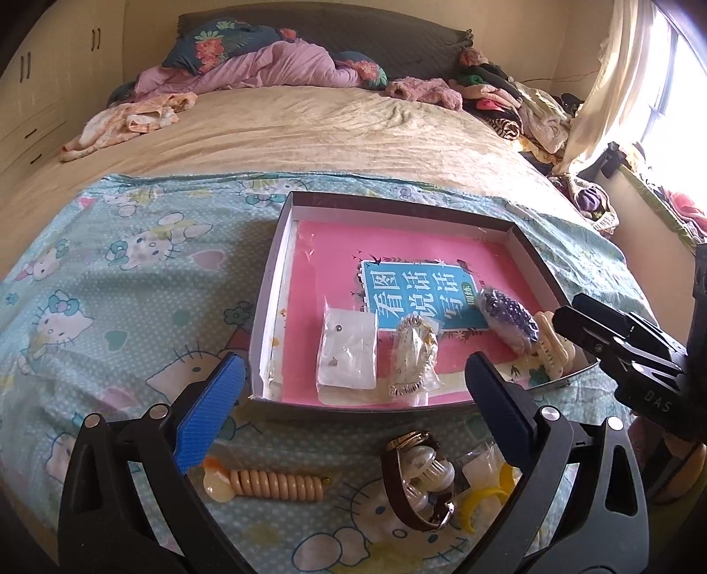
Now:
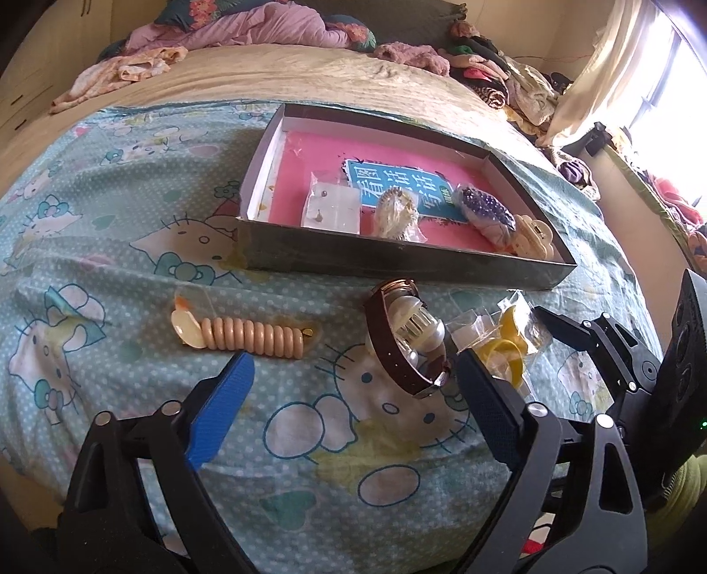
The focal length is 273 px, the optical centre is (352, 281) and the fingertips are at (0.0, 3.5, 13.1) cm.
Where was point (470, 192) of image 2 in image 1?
[494, 300]
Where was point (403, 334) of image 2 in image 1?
[414, 482]
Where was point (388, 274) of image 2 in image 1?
[403, 422]
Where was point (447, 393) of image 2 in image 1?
[451, 523]
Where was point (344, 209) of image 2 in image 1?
[360, 347]
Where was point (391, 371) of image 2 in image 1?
[401, 517]
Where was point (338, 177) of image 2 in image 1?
[354, 291]
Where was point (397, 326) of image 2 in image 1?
[409, 477]
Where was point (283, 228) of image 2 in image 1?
[300, 407]
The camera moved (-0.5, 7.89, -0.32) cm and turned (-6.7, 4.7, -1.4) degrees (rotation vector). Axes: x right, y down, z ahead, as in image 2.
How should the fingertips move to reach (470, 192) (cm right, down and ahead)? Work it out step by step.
Match in image 1: (494, 300)
Lens distortion: too large to triangulate
Depth by eye: about 23.7 cm
Right of the camera: about 11.5 cm
Down from the camera: about -8.6 cm
Offset = (right, down, depth) - fingertips = (11.5, -8.6, 23.7) - (0.0, 3.5, 13.1) = (11.5, -12.1, 10.6) cm
Between the fingers? no
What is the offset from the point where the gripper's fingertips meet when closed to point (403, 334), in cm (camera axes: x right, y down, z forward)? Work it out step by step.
Match in image 1: (414, 482)
Lens distortion: too large to triangulate
Depth by eye: about 14.9 cm
Right of the camera = (x - centre x) * depth / focal length = (403 - 352) * 14.9 / 273 = 2.8 cm
Down from the camera = (y - centre y) * depth / focal length = (334 - 281) * 14.9 / 273 = 2.9 cm
Offset = (right, down, depth) - fingertips = (2.8, 2.9, 14.9) - (0.0, 3.5, 13.1) = (2.8, -0.6, 1.8) cm
Between the fingers? no
